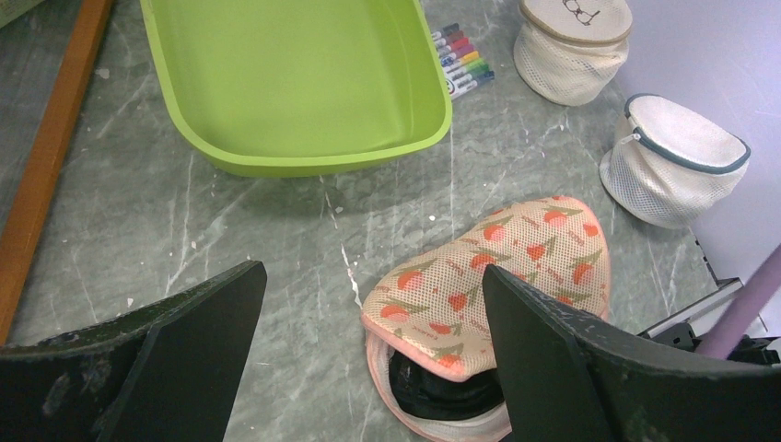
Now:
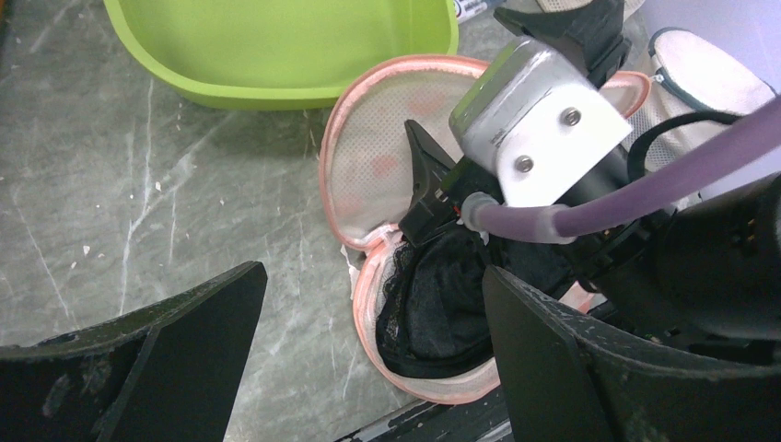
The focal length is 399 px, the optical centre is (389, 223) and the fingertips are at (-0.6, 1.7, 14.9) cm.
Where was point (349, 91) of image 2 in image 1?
[359, 159]
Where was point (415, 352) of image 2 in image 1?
[428, 392]
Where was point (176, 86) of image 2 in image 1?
[214, 157]
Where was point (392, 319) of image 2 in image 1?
[404, 361]
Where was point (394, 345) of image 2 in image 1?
[407, 386]
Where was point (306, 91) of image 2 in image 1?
[322, 159]
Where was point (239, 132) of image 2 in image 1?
[265, 196]
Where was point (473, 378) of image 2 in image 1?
[487, 422]
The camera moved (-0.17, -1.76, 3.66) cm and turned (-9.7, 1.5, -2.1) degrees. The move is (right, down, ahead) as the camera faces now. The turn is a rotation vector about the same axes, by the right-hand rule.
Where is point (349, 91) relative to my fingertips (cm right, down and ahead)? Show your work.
In image 1: (359, 159)
Lens distortion: small
Corrected for the turn = (359, 159) rotated by (9.7, -1.5, 2.1) degrees = (351, 86)
Parallax in y = 86 - 91 = -5 px, too small to triangulate
Depth: about 28.9 cm
Right of the camera = (x - centre x) * depth / focal length = (349 - 389) * 28.9 / 399 = -2.9 cm
Down from the camera = (y - centre y) * depth / focal length = (91 - 223) * 28.9 / 399 = -9.6 cm
Offset = (right, down, depth) - fingertips = (-2.9, -9.6, 28.9) - (-0.6, 1.7, 14.9) = (-2.3, -11.3, 14.0) cm
Between the fingers? no
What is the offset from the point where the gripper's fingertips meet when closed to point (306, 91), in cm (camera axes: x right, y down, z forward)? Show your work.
In image 1: (322, 159)
Lens distortion: small
Corrected for the turn = (322, 159) rotated by (9.7, -1.5, 2.1) degrees = (312, 84)
Parallax in y = 84 - 91 = -7 px, too small to triangulate
Depth: about 29.4 cm
Right of the camera = (x - centre x) * depth / focal length = (306 - 389) * 29.4 / 399 = -6.1 cm
Down from the camera = (y - centre y) * depth / focal length = (91 - 223) * 29.4 / 399 = -9.7 cm
Offset = (right, down, depth) - fingertips = (-6.1, -9.7, 29.4) - (-0.6, 1.7, 14.9) = (-5.5, -11.4, 14.5) cm
Between the fingers? no
